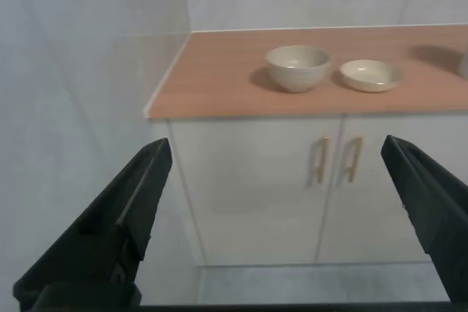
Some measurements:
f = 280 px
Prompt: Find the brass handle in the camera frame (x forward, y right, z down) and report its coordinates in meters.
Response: [0.645, 0.230, -0.045]

